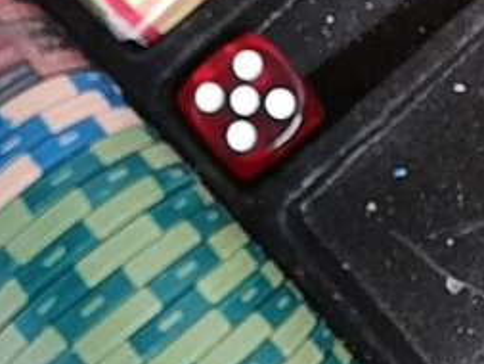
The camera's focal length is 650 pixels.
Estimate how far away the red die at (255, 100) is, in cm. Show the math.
Physical size ≈ 1.6 cm
Edges: (207, 141), (294, 69)
Size in the image = sqrt((294 - 207)^2 + (141 - 69)^2) = 113 px
Distance = focal length * physical size / size in the image = 650 * 1.6 / 113 = 9.2 cm
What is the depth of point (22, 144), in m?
0.07
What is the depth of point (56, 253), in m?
0.07
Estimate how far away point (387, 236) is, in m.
0.10
